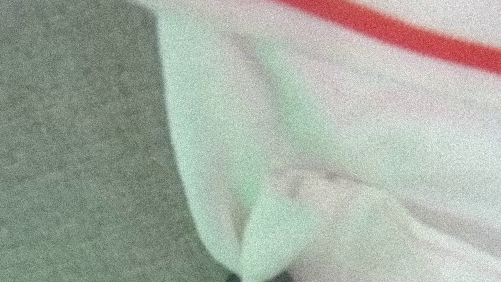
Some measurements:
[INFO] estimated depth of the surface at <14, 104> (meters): 0.082
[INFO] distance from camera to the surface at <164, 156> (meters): 0.087
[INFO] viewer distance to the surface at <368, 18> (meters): 0.080
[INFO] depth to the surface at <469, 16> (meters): 0.081
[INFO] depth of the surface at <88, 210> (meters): 0.089
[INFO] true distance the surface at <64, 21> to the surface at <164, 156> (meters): 0.027
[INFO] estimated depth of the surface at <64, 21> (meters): 0.079
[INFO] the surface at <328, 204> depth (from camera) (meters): 0.088
